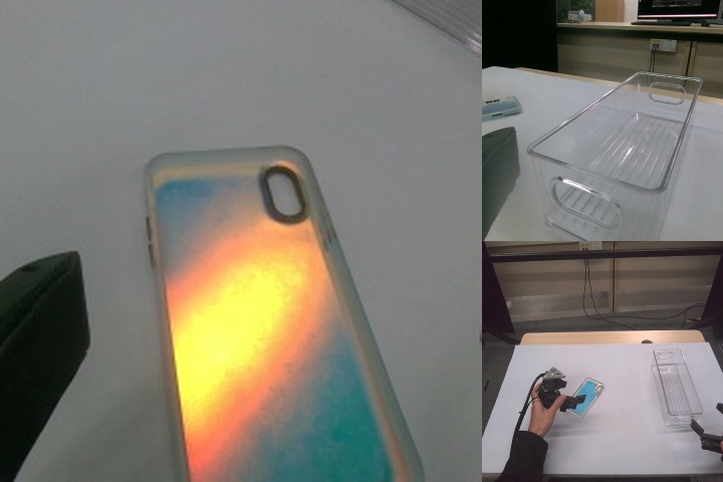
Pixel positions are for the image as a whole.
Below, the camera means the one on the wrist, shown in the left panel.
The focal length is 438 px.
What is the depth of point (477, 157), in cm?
23.4
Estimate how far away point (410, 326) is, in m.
0.17
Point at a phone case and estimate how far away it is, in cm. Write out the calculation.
Position in the image: (268, 332)
Edge pixels: (161, 332), (362, 309)
Span in pixels = √((362 - 161)² + (332 - 309)²) = 202 px
True span ≈ 7.8 cm
Distance = focal length · true span / span in pixels = 438 · 7.8 / 202 = 16.9 cm
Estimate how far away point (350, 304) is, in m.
0.17
